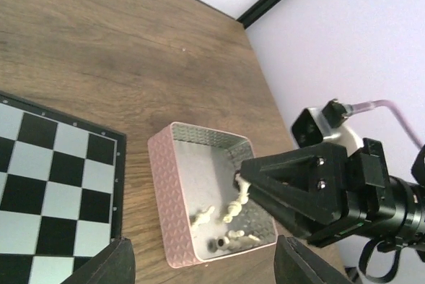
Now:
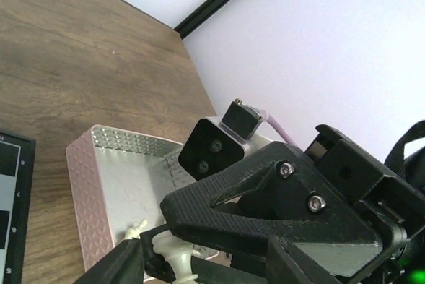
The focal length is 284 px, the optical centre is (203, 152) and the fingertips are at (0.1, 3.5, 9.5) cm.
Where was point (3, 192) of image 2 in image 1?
[106, 178]
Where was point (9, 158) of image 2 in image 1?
[108, 150]
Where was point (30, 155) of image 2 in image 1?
[123, 148]
